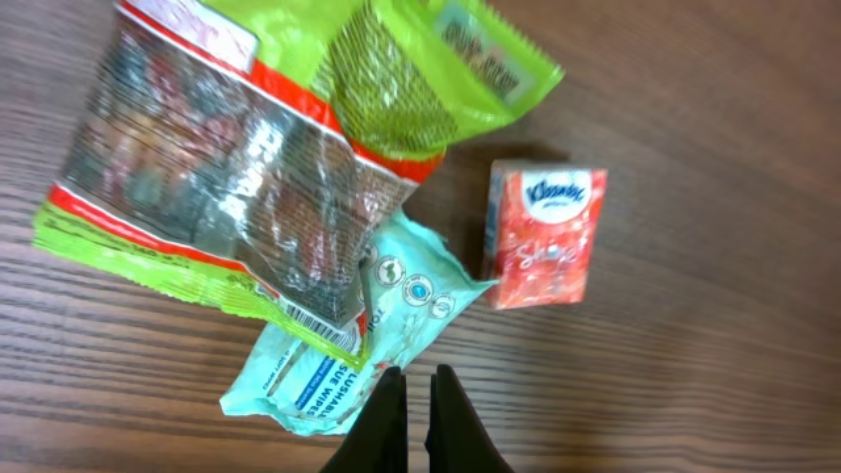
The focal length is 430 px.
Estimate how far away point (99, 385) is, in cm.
19.7
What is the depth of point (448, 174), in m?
0.210
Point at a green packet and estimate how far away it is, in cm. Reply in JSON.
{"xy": [427, 74], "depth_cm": 14.6}
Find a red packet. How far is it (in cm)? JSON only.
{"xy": [544, 205], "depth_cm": 19.8}
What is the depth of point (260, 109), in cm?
13.7
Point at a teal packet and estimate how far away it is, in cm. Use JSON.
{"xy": [296, 386], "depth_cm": 19.1}
